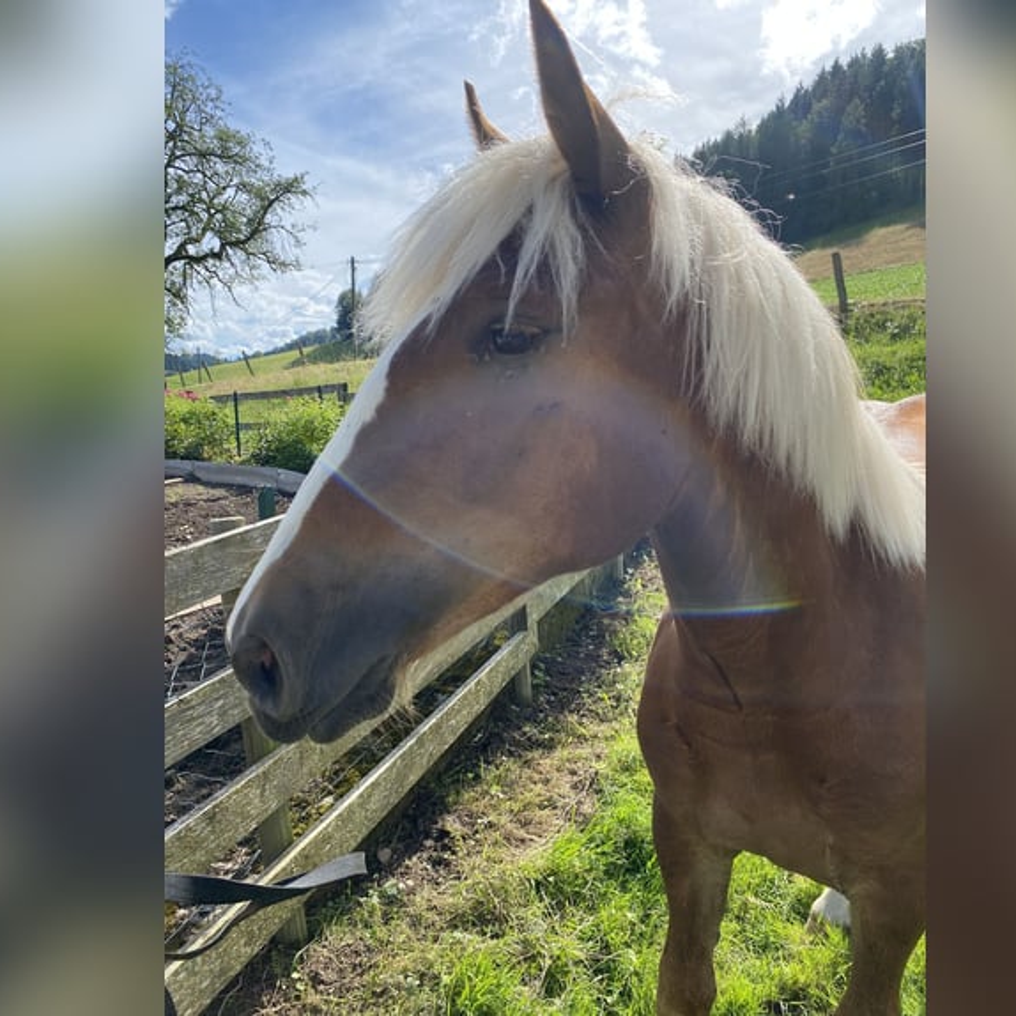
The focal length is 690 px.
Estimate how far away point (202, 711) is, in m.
2.119
